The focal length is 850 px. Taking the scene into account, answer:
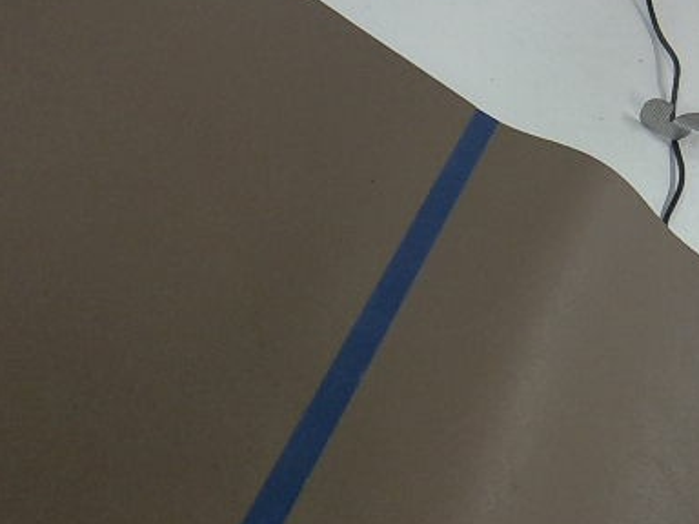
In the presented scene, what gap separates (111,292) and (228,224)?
0.139 feet

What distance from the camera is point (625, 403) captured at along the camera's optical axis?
0.938ft

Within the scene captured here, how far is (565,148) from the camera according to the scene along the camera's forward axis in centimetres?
32.8

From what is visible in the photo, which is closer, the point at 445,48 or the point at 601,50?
the point at 445,48

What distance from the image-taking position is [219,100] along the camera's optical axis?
292mm

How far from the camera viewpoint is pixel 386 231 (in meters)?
0.288

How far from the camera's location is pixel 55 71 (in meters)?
0.277

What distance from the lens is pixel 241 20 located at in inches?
12.29

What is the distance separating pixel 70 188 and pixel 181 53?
6.6cm

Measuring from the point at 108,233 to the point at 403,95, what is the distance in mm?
124

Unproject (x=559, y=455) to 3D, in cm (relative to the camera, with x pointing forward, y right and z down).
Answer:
(26.7, 6.8, 6.3)

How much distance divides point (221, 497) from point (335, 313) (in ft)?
0.222

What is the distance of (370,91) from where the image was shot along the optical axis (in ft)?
1.037

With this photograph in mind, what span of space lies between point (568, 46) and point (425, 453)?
0.368 meters

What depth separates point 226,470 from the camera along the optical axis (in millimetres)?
232

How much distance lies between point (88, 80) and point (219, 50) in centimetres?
4.7

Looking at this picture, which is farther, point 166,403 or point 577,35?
point 577,35

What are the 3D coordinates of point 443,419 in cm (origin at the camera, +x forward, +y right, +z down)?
(26.0, 2.9, 4.9)

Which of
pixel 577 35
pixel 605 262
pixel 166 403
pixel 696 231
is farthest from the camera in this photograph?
pixel 577 35

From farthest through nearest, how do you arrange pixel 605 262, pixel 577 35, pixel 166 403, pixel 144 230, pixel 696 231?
pixel 577 35
pixel 696 231
pixel 605 262
pixel 144 230
pixel 166 403

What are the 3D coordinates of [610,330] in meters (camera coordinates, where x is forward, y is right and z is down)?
(0.299, 0.095, 0.025)

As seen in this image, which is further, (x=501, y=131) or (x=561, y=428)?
(x=501, y=131)

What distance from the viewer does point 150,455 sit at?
0.228 m
